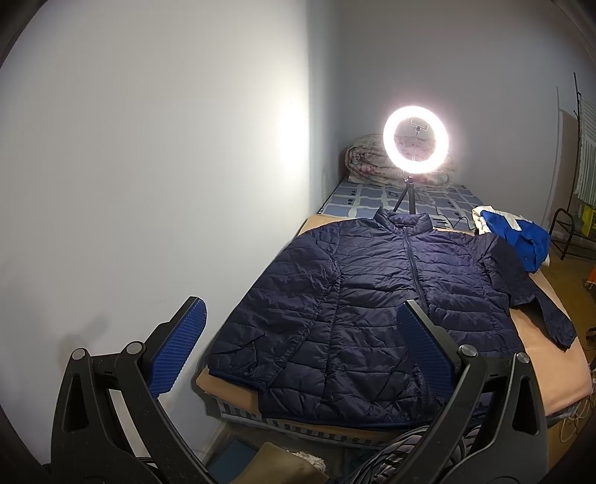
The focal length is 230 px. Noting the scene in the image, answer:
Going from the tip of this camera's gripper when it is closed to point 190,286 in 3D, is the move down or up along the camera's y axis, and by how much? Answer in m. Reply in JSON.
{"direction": "down", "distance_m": 0.045}

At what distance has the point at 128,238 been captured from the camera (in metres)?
0.235

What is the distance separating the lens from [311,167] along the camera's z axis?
872mm

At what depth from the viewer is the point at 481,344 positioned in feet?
1.071

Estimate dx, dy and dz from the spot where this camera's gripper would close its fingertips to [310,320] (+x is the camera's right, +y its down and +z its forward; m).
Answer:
(0.025, 0.129, 0.319)

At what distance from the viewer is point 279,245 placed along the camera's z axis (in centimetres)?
69.1

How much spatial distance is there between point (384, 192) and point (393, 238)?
0.610m

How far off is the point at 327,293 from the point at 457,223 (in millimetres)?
774

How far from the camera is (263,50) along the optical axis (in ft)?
1.329

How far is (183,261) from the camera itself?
1.113ft

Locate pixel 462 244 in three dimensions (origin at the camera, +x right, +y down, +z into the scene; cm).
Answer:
(56.5, 1.6, 65.6)

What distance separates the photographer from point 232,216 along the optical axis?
17.80 inches

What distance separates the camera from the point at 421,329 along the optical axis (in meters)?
0.082

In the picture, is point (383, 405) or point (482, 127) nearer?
point (383, 405)

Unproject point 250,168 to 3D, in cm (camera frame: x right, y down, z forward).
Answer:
(-10.4, -15.4, 48.4)

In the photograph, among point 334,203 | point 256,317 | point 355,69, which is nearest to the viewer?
point 256,317

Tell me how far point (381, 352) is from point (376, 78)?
1840 mm

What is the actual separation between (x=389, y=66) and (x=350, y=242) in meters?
1.579

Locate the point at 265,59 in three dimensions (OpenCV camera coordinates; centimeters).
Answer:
(-7.8, -42.6, 42.4)

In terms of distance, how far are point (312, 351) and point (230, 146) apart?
0.409m

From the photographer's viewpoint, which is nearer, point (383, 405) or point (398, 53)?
point (383, 405)

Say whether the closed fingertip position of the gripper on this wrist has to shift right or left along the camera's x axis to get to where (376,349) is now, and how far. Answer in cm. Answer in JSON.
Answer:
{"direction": "right", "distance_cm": 14.3}

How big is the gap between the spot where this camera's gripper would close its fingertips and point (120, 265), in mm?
243

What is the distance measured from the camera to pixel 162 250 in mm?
296

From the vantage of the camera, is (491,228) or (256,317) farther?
(491,228)

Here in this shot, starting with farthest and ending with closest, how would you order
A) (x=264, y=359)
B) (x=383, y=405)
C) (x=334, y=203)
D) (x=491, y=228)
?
(x=334, y=203), (x=491, y=228), (x=264, y=359), (x=383, y=405)

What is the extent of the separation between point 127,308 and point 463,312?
2.067 feet
